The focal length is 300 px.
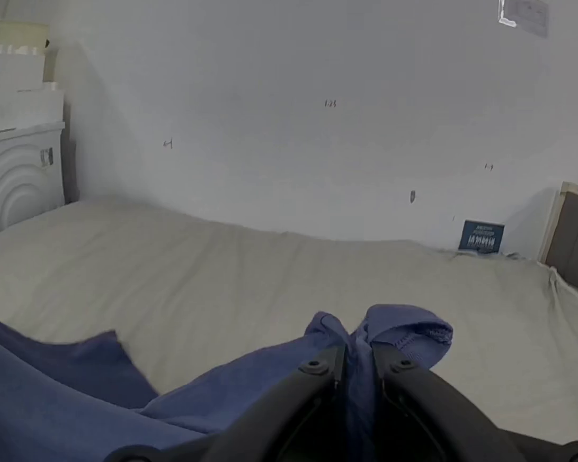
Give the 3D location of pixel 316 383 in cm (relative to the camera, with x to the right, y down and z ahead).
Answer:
(0.6, 4.4, 8.1)

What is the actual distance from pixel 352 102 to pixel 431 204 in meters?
0.471

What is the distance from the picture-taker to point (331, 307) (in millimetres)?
657

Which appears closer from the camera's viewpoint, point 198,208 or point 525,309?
point 525,309

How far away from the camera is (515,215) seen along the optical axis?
943 millimetres

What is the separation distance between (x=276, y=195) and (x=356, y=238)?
343 mm

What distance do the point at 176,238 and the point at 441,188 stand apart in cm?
93.8

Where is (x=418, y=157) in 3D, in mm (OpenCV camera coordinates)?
(451, -260, 971)

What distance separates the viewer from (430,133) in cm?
93.2

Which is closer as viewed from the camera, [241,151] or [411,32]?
[411,32]

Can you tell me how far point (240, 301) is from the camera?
0.666 metres

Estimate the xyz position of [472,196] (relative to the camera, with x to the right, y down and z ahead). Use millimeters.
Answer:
(672, -128, 966)

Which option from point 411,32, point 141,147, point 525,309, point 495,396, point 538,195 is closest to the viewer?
point 495,396

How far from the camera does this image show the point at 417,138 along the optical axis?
37.42 inches

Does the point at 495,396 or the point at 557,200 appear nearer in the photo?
the point at 495,396

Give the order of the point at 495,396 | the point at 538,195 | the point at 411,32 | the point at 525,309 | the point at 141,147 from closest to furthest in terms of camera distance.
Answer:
1. the point at 495,396
2. the point at 525,309
3. the point at 411,32
4. the point at 538,195
5. the point at 141,147

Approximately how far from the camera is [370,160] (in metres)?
1.014

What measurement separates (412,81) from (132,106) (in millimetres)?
1145

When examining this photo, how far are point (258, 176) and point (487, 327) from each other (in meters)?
0.905

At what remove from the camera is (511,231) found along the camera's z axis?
0.967 m

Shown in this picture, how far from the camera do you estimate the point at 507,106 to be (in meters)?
0.822

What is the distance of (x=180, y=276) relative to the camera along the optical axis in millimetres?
743

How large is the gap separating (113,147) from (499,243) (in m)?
1.732
